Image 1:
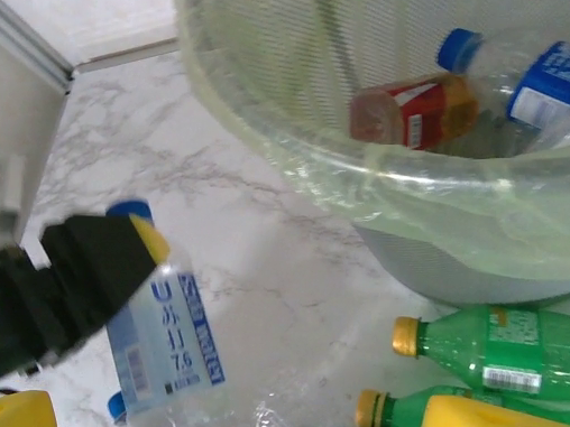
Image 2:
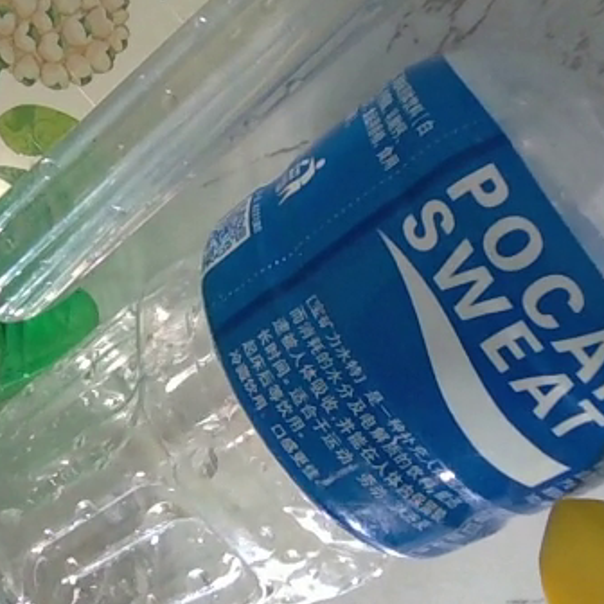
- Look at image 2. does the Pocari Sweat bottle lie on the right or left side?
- right
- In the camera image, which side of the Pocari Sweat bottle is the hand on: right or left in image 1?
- right
